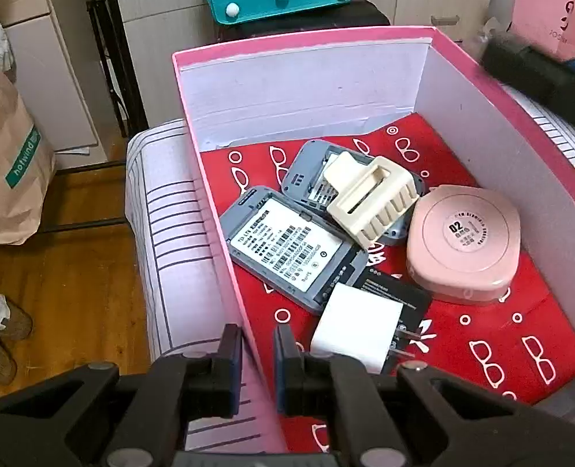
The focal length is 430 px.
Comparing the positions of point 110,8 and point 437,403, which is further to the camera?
point 110,8

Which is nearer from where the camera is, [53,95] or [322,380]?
[322,380]

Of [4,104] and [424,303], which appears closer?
[424,303]

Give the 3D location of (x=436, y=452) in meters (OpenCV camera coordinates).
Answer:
(0.027, 0.038, 0.066)

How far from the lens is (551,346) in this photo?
226mm

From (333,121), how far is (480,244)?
0.16 meters

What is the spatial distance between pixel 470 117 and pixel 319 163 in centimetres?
11.9

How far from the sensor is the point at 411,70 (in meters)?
0.32

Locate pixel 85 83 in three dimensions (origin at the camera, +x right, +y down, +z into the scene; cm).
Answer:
(-55.3, -41.9, 105.2)

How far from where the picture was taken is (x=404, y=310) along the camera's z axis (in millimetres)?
250

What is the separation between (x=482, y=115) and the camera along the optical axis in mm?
277

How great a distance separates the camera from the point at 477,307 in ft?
0.83

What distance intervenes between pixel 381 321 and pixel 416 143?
0.17 meters

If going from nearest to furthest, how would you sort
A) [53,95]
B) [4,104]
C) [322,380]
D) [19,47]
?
[322,380] < [4,104] < [19,47] < [53,95]

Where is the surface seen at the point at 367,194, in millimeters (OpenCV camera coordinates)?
(52, -25, 279)

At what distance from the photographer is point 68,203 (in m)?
1.14

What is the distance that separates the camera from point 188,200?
12.54 inches

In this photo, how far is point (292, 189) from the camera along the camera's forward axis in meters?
0.30

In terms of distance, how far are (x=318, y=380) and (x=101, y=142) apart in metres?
1.25

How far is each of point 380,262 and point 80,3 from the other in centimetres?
111.3

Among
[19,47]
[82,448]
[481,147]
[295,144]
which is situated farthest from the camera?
[19,47]

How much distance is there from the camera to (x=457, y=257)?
0.803 ft

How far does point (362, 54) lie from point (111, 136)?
1.12 meters
